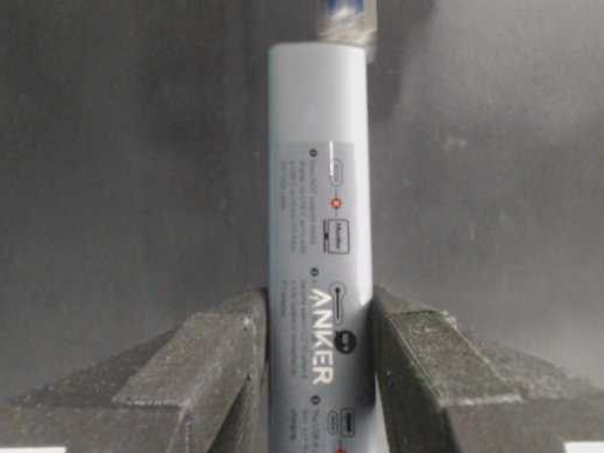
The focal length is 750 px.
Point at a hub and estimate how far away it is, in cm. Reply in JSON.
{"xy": [319, 235], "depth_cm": 15.6}
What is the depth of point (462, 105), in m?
0.245
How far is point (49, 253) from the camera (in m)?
0.240
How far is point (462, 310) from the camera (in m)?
0.238
